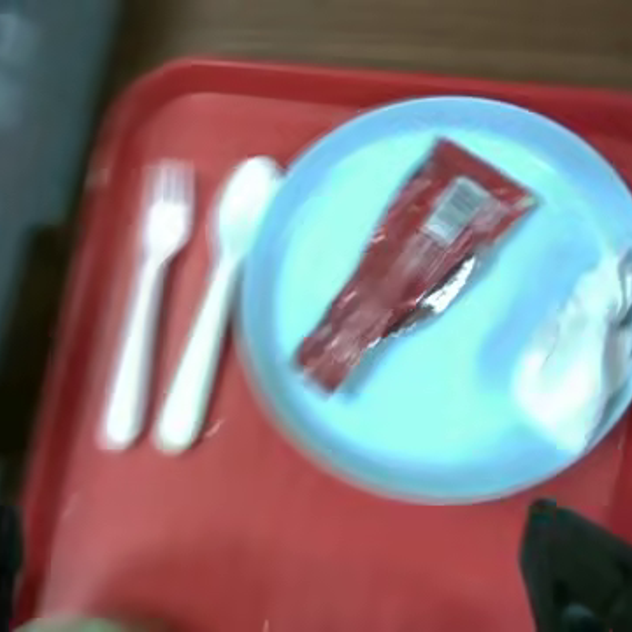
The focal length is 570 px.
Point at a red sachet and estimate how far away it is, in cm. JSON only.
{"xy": [408, 264], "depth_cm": 26.4}
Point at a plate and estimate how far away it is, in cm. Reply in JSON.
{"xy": [416, 404], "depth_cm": 26.8}
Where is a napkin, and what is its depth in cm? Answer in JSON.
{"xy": [583, 359], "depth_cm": 23.9}
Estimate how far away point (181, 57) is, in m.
0.32
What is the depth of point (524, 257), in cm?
25.9
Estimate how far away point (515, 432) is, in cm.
25.3
